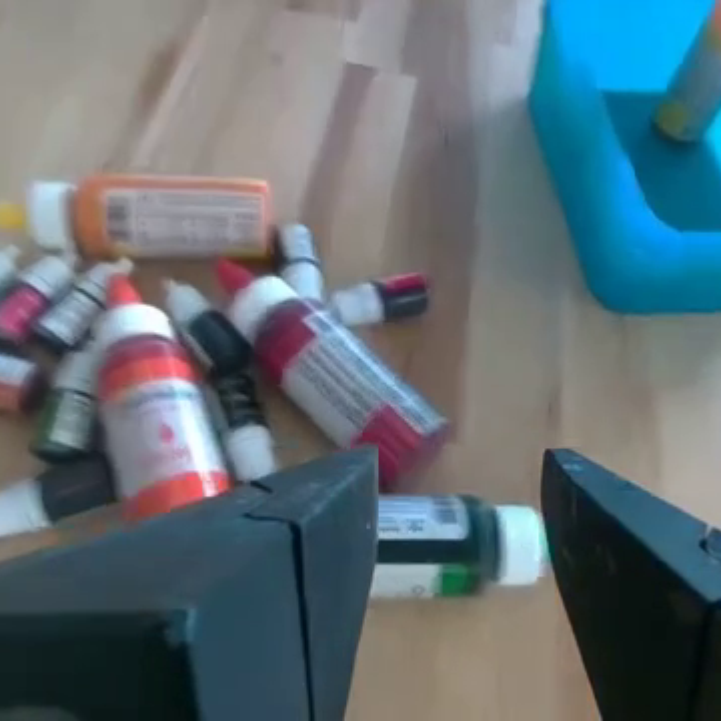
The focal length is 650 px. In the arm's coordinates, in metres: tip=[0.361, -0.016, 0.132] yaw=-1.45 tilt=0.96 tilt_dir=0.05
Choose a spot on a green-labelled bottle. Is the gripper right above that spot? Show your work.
Green-labelled bottle: at (445, 541)
Where the gripper would land: (392, 643)
Error right in the picture ≈ 0.014 m
Error up in the picture ≈ 0.024 m
Picture right, in the arm's axes = (cos(yaw), sin(yaw)) = (cos(-1.45), sin(-1.45)) = (0.121, -0.993)
Picture up, in the arm's axes = (-sin(yaw), cos(yaw)) = (0.993, 0.121)
Move = error right * picture right + error up * picture up = 0.014 * (0.121, -0.993) + 0.024 * (0.993, 0.121) = (0.026, -0.011) m
Goal = tip + move = (0.361, -0.016) + (0.026, -0.011) = (0.387, -0.027) m
Distance to move = sqrt(0.026^2 + (-0.011)^2) = 0.028 m
Lined up (within 0.02 m)? 0.028 >= 0.02, so no
